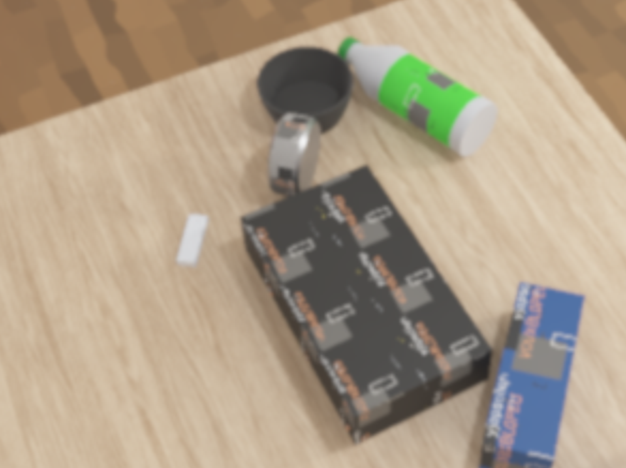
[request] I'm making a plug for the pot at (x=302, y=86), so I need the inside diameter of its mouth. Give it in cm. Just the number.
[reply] 10.1
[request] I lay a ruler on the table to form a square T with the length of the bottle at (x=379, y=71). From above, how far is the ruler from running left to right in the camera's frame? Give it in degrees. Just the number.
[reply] 43
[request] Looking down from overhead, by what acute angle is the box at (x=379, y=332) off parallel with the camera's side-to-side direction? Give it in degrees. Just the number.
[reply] 64
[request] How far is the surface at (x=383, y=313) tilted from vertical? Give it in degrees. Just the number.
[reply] 90
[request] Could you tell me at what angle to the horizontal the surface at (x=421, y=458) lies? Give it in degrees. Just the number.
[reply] 0
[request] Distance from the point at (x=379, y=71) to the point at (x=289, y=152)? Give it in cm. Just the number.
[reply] 16.0
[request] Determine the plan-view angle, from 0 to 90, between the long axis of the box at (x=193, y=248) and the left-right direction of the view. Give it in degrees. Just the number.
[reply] 81
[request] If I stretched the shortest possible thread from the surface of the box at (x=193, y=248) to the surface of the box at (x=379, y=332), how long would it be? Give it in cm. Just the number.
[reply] 4.6
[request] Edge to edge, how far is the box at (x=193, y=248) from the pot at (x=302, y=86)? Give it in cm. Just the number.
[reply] 13.4
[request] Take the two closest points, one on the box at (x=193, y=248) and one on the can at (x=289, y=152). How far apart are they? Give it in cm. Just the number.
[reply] 7.1
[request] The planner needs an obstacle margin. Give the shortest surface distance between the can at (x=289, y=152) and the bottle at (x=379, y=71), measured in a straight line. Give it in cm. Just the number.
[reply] 8.3
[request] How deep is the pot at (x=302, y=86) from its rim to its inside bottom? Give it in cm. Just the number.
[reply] 4.3
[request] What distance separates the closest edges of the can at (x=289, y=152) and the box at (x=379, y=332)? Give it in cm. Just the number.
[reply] 1.6
